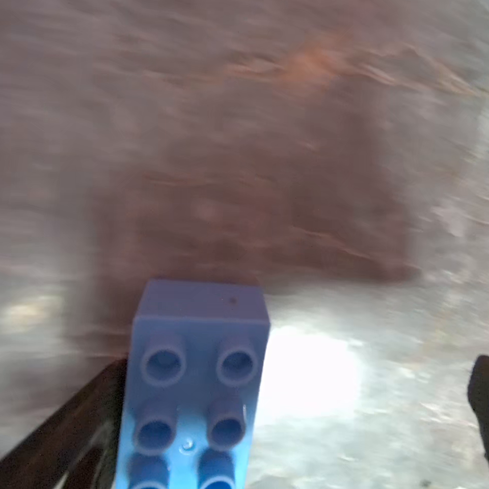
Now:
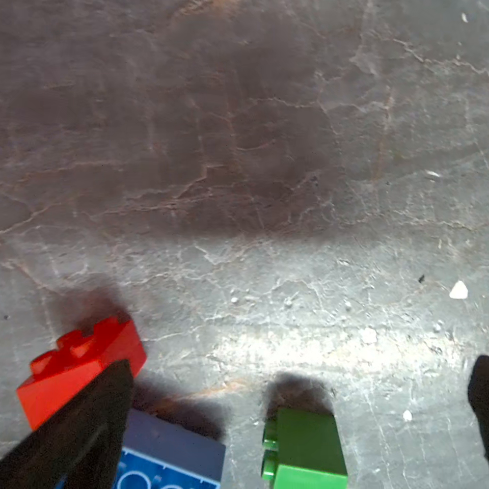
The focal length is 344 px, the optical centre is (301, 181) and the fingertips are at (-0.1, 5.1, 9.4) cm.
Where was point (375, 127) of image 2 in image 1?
[437, 301]
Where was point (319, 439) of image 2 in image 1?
out of view
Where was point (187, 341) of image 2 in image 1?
out of view
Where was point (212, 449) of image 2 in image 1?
out of view
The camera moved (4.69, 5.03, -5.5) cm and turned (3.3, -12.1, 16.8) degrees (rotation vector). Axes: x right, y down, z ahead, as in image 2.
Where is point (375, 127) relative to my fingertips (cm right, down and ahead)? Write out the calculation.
In image 1: (437, 301)
Lens distortion: small
With the camera's turn undone = (437, 301) rotated by (-3.3, 12.1, -16.8) degrees = (572, 278)
Shift in x = 572 − 375 = 197 px
Pixels from centre = 572 − 301 = 271 px
Depth = (focal length × move right − pixels from centre × move ahead) / shift = (344 × 4.69 − 271 × (-5.5)) / 197 = (1613.36 − (-1490.5)) / 197 = 3103.86 / 197 = 15.8 cm
Right of the camera ≈ 3.4 cm
Down from the camera ≈ -2.3 cm
From the fingertips = (right, down, depth) − fingertips = (3.4, -2.3, 15.8) − (-0.1, 5.1, 9.4) = (3.5, -7.4, 6.4) cm
Between the fingers? no
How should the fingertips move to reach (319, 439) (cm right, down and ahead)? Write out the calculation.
In image 1: out of view, so can't triangulate
Depth ≈ 15.1 cm
Right of the camera ≈ 0.8 cm
Down from the camera ≈ 10.6 cm
From the fingertips = (right, down, depth) − fingertips = (0.8, 10.6, 15.1) − (-0.1, 5.1, 9.4) = (0.9, 5.5, 5.7) cm
Between the fingers? no
